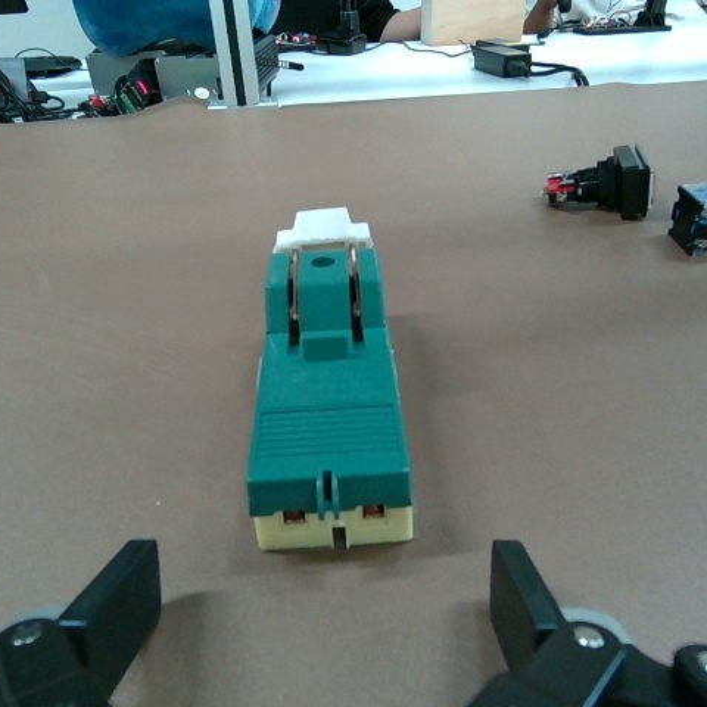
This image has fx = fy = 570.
Let's figure out how wide the load switch seen at (329, 405) is.

roughly 43 millimeters

Camera distance of the load switch seen at (329, 405)?

roughly 167 millimeters

